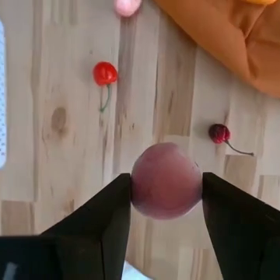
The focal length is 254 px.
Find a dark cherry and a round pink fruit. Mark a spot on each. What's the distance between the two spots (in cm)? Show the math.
Dark cherry: pixel (219, 133), depth ~ 28.2 cm
Round pink fruit: pixel (166, 180), depth ~ 10.0 cm
Offset across the image ~ 8.1 cm
Depth offset = 28.2 - 10.0 = 18.2 cm
Straight-line distance = sqrt(offset across the image**2 + depth offset**2) = sqrt(8.1**2 + 18.2**2) = 19.9 cm
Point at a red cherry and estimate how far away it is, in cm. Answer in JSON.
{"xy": [104, 74], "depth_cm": 27.3}
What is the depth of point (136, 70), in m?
0.292
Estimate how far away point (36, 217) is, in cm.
31.2
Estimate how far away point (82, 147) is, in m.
0.302
